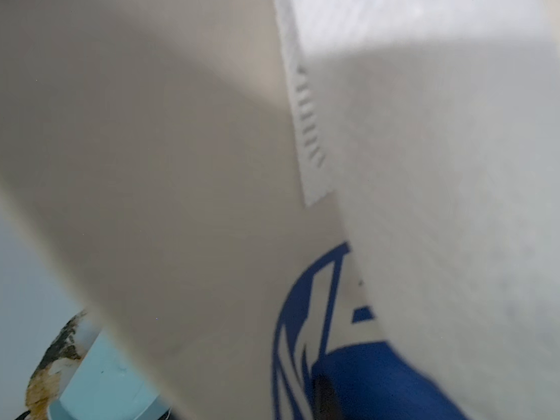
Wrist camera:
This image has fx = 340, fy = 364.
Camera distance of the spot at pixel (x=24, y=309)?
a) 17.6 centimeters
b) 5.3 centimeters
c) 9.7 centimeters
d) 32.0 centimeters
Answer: d) 32.0 centimeters
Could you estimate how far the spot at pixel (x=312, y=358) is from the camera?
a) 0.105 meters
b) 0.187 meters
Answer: a) 0.105 meters
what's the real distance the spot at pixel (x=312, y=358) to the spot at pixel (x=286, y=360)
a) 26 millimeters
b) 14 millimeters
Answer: b) 14 millimeters
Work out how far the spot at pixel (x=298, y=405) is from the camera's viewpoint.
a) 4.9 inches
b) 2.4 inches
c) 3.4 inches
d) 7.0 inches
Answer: c) 3.4 inches
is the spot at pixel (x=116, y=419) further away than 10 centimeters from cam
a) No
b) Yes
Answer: b) Yes
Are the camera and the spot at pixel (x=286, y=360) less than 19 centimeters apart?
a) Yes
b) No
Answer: a) Yes
